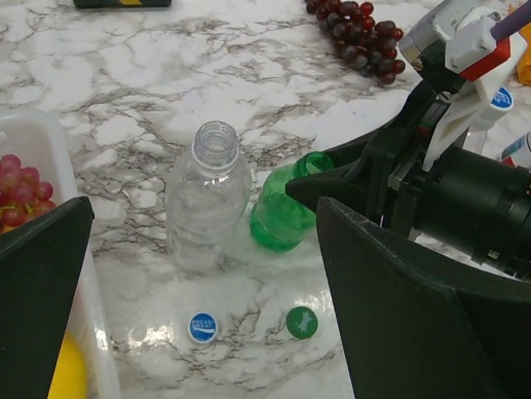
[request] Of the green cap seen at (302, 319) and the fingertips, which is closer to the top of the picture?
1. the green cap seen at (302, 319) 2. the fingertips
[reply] 2
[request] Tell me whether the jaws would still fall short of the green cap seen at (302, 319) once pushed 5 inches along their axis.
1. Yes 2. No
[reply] 2
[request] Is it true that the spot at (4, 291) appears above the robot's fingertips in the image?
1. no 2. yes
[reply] 1
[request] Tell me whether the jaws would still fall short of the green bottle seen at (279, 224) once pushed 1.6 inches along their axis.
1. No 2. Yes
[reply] 2
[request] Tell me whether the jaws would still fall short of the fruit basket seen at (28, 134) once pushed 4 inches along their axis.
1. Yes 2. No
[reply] 1
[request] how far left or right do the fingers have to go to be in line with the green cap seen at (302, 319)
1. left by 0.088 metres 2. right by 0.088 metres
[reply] 2
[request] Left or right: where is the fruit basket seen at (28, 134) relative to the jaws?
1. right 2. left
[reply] 2
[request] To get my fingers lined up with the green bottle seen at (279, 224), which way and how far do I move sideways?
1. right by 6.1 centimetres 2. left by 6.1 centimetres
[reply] 1
